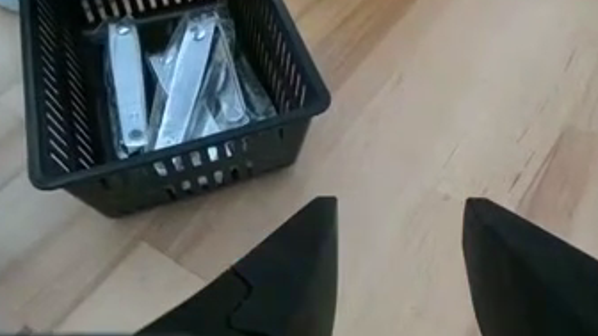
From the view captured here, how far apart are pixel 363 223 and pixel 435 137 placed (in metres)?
0.061

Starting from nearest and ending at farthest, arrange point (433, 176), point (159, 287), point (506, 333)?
point (506, 333) < point (159, 287) < point (433, 176)

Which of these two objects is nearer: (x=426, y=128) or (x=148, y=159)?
(x=148, y=159)

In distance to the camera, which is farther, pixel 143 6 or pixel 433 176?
pixel 143 6

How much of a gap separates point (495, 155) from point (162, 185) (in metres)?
0.155

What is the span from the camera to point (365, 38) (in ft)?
1.060

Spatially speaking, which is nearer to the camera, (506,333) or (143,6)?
(506,333)

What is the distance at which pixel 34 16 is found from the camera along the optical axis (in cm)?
26.6

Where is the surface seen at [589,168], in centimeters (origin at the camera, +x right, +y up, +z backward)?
(14.1, 0.0, -26.8)

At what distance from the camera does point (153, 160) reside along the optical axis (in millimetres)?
221

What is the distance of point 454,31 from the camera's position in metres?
0.324

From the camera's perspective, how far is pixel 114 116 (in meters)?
0.286

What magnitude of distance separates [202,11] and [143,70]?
0.180ft

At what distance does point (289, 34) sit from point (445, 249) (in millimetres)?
115

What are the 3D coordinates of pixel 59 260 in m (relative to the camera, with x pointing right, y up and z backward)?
(-0.099, -0.038, -0.253)

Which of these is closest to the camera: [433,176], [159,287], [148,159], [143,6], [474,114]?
[148,159]

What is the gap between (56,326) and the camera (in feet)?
0.777

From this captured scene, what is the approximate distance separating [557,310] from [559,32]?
0.984ft

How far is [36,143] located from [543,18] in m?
0.278

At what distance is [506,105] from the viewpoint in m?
0.291

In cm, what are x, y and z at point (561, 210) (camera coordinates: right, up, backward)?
(12.0, -2.0, -25.5)

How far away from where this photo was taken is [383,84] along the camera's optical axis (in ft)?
0.994

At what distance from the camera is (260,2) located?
28.1cm
